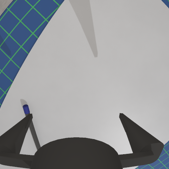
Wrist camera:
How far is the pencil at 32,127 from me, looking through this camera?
~23.1 cm

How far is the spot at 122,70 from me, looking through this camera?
~20.8 cm

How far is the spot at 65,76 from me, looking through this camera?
~20.8 cm

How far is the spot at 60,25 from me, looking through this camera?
~18.2 cm

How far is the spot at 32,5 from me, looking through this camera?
~17.0 cm

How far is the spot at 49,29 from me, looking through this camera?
~18.3 cm

